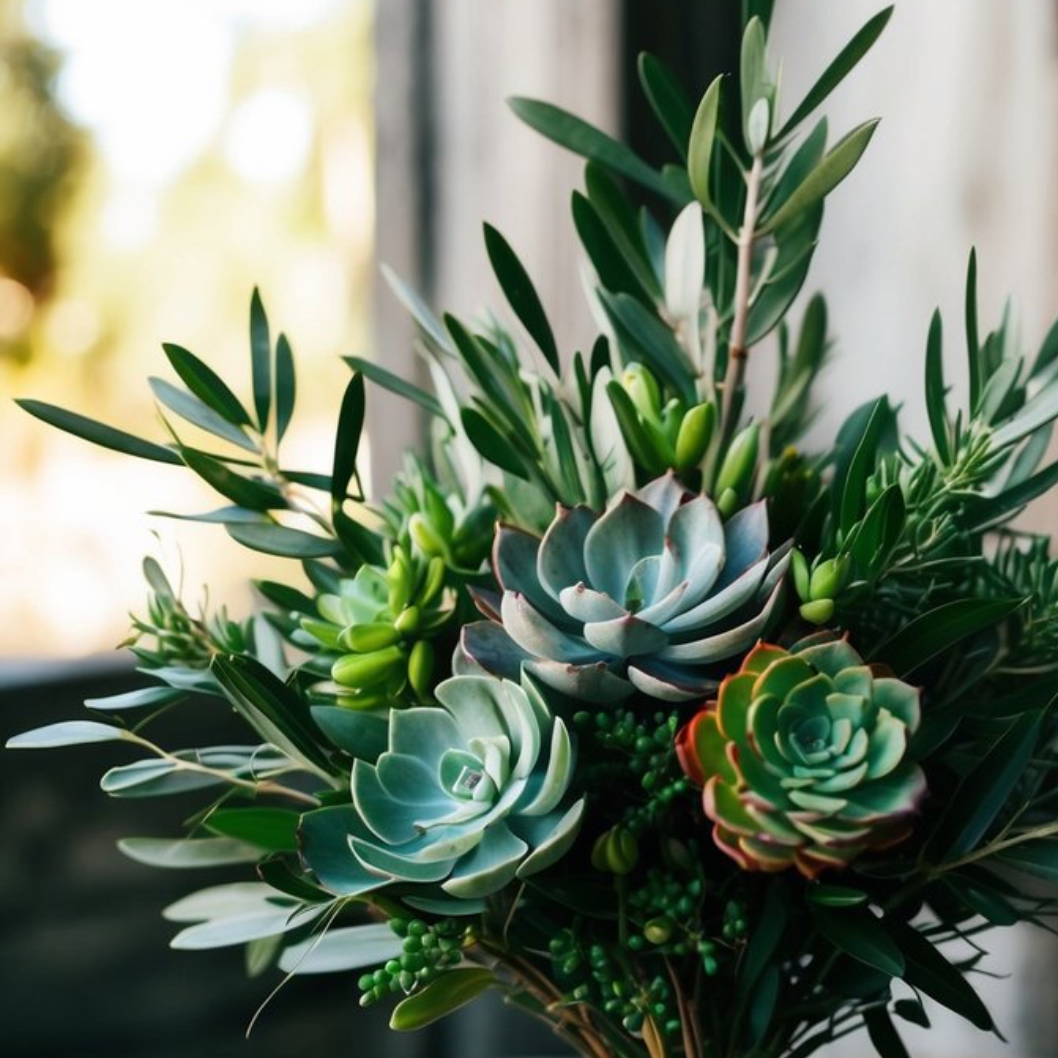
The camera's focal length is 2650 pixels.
Question: Looking at this picture, how long is the blue-green succulent rosette at (629, 595)?
1: 10 cm 2: 15 cm
Answer: 1

Question: Width across the silvery green leaf at (186, 852), please. Round it.
Answer: 1 cm.

Question: Width across the red-edged succulent at (806, 757), please.
1: 7 cm 2: 4 cm
Answer: 1

